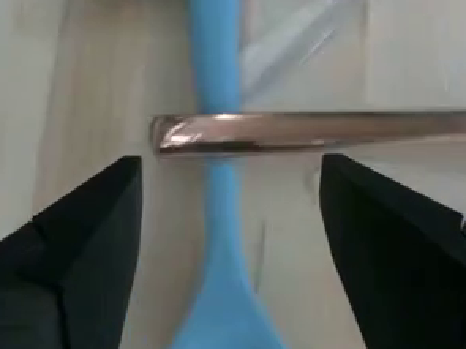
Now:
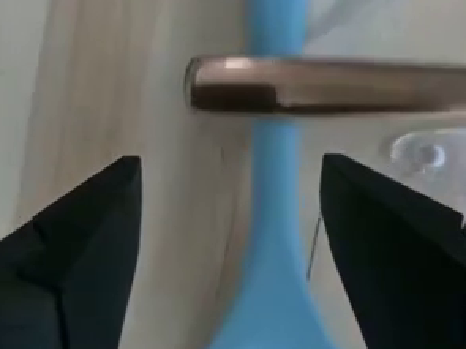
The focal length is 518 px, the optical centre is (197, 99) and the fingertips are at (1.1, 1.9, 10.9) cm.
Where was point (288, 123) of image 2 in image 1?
[230, 163]
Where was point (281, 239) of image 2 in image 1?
[228, 250]
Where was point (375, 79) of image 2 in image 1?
[293, 125]
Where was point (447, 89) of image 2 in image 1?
[346, 129]
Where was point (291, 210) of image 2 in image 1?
[235, 227]
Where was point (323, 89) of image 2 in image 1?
[256, 135]
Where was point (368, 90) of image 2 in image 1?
[290, 134]
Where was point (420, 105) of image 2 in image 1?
[327, 142]
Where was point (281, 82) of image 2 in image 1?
[225, 132]
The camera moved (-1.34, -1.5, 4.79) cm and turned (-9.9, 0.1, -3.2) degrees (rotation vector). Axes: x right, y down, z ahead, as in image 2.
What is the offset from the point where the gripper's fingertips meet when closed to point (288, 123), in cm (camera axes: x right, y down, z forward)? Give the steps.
Same point in image 1: (230, 163)
Lens distortion: small
Without the rotation = (230, 163) rotated by (9.9, -0.1, 3.2) degrees = (228, 75)
Parallax in x = 228 - 288 = -60 px
Pixels from centre = 228 - 197 = 31 px
Depth = (focal length × move right - pixels from centre × move ahead) / parallax = (518 × (-1.34) - 31 × 4.79) / (-60) = (-694.12 - 148.49) / (-60) = -842.61 / (-60) = 14.0 cm
Right of the camera = (x - centre x) × depth / focal length = (288 - 197) × 14.0 / 518 = 2.5 cm
Down from the camera = (y - centre y) × depth / focal length = (123 - 99) × 14.0 / 518 = 0.6 cm
Offset = (right, down, depth) - fingertips = (2.5, 0.6, 14.0) - (1.1, 1.9, 10.9) = (1.4, -1.3, 3.1) cm
Between the fingers? no
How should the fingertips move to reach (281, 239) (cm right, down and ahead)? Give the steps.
Same point in image 1: (228, 250)
Lens distortion: small
Without the rotation = (228, 250) rotated by (9.9, -0.1, 3.2) degrees = (220, 158)
Parallax in y = 158 - 239 = -81 px
Pixels from centre = 158 - 99 = 59 px
Depth = (focal length × move down - pixels from centre × move ahead) / parallax = (518 × (-1.5) - 59 × 4.79) / (-81) = (-777 - 282.61) / (-81) = -1059.61 / (-81) = 13.1 cm
Right of the camera = (x - centre x) × depth / focal length = (281 - 197) × 13.1 / 518 = 2.1 cm
Down from the camera = (y - centre y) × depth / focal length = (239 - 99) × 13.1 / 518 = 3.5 cm
Offset = (right, down, depth) - fingertips = (2.1, 3.5, 13.1) - (1.1, 1.9, 10.9) = (1.0, 1.6, 2.2) cm
Between the fingers? no
